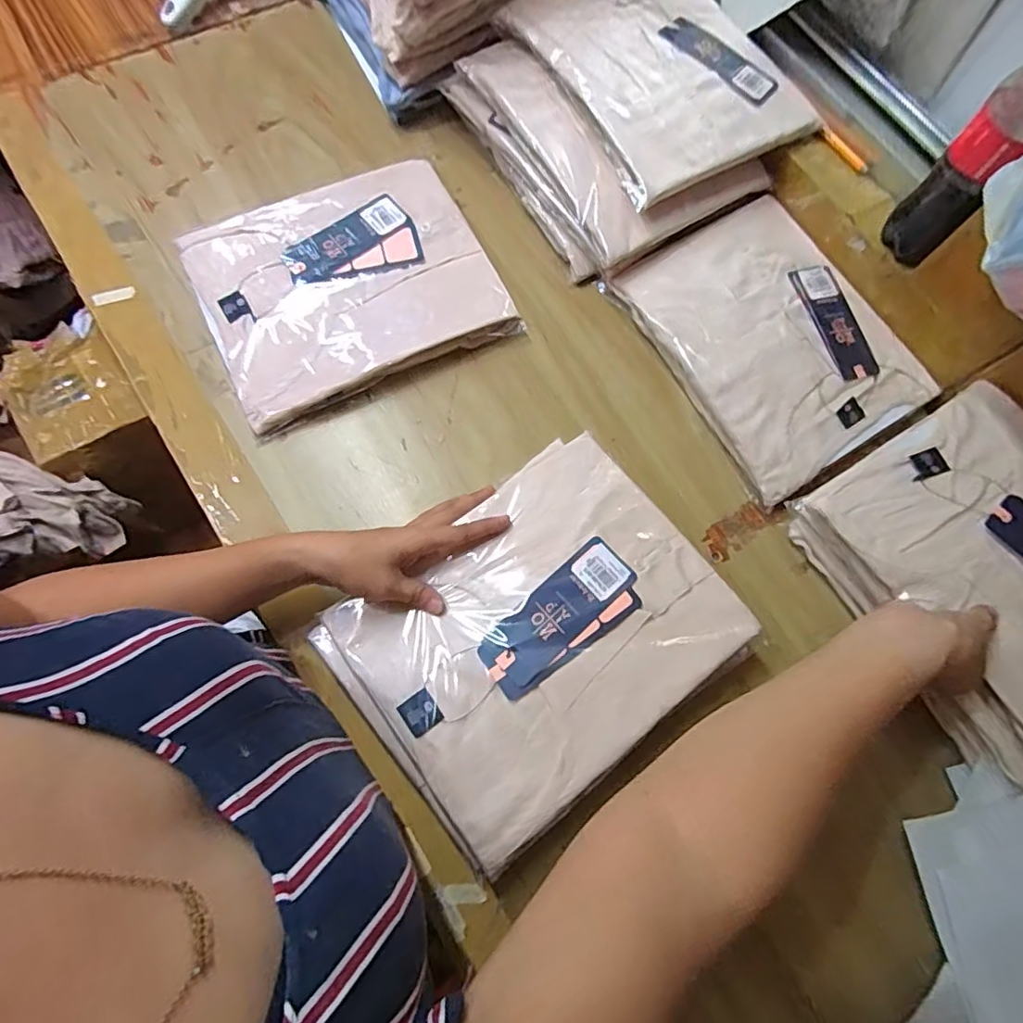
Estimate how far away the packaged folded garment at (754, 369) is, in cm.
53.3
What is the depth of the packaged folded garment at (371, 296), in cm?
51.9
